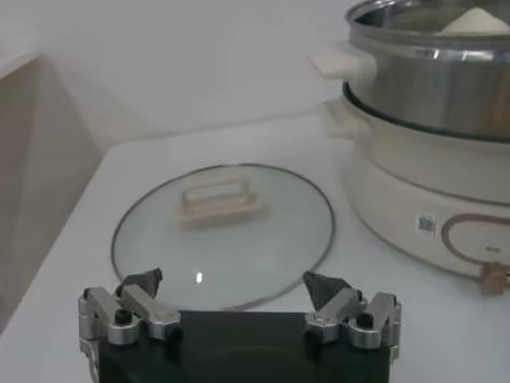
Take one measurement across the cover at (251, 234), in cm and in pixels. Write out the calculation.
Real span ≈ 27.0 cm
Endpoints: (112, 245), (333, 228)
Span in pixels = √((333 − 112)² + (245 − 228)²) = 222 px
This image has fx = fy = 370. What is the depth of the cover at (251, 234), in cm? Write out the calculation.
Distance from the camera = focal length × real span ÷ span in pixels = 370 × 27.0 ÷ 222 = 45.0 cm
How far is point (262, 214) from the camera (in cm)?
47.3
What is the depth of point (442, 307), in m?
0.320
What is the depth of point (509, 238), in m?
0.294
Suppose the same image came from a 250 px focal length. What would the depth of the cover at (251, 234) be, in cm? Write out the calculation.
Distance from the camera = focal length × real span ÷ span in pixels = 250 × 27.0 ÷ 222 = 30.4 cm
